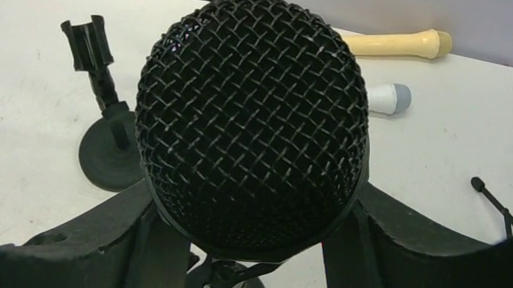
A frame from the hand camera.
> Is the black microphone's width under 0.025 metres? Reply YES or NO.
NO
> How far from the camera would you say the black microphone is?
roughly 0.085 metres
